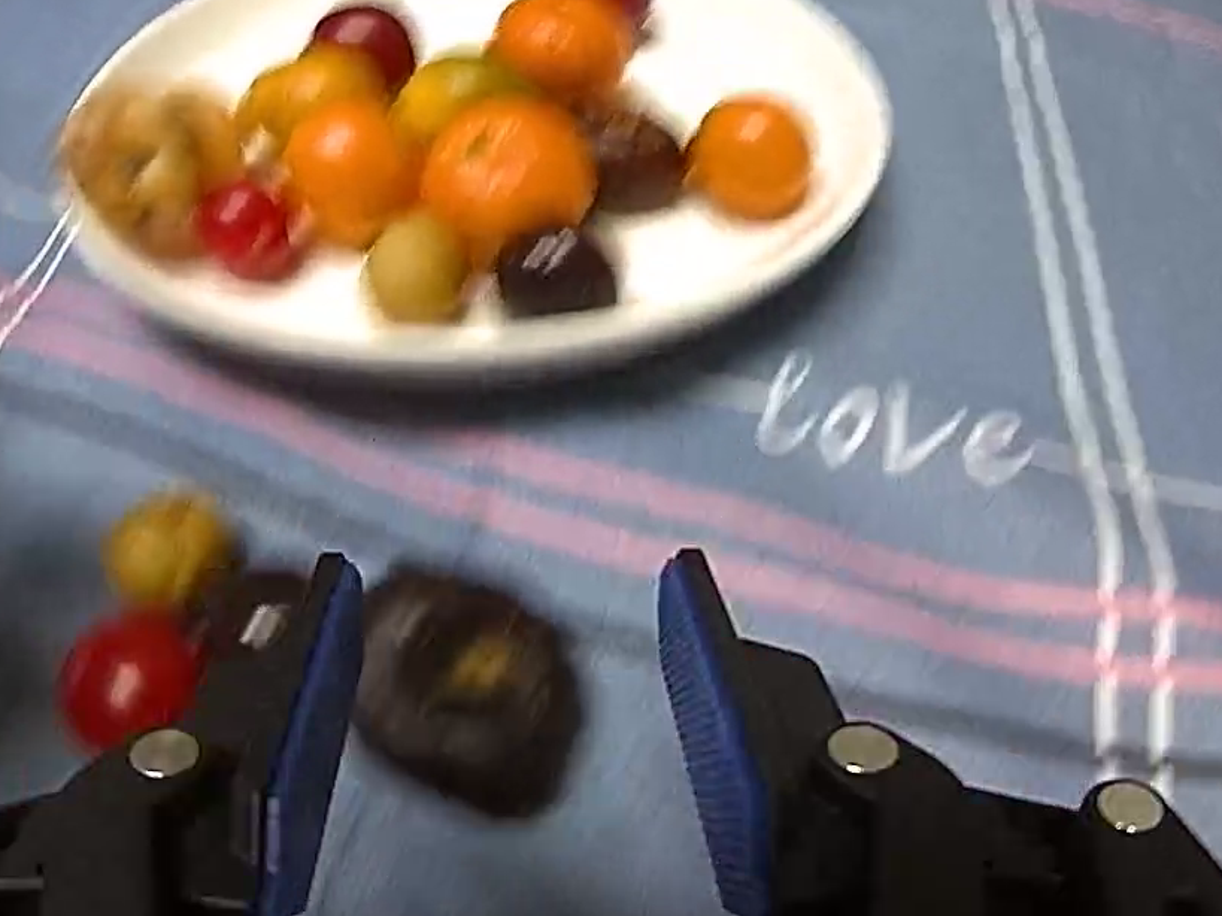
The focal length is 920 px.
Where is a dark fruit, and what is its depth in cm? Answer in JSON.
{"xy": [549, 270], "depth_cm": 20.8}
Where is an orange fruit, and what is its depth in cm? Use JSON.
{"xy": [749, 155], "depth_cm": 23.8}
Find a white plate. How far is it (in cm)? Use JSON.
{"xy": [733, 29], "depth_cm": 31.5}
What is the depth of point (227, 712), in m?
0.084
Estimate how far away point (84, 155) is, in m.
0.209
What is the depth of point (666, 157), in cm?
25.0
